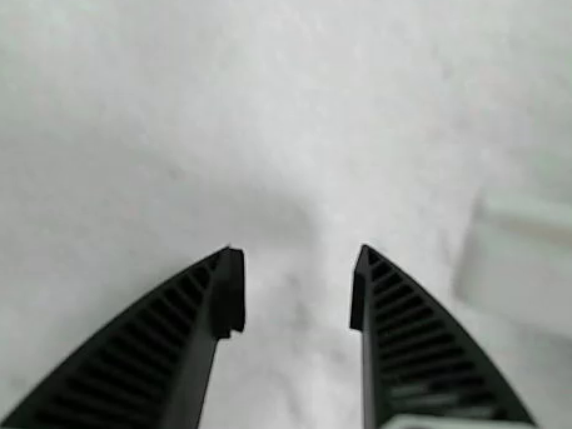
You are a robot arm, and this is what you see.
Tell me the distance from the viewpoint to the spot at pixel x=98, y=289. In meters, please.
The depth is 0.139 meters.
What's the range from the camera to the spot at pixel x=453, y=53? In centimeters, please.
Close to 13.5 centimeters.
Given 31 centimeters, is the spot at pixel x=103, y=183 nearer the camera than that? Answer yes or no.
yes
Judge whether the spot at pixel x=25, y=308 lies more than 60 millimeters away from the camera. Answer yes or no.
yes
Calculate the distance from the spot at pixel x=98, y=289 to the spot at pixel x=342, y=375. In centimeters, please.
That's roughly 6.6 centimeters.
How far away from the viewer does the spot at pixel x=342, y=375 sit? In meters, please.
About 0.149 meters.
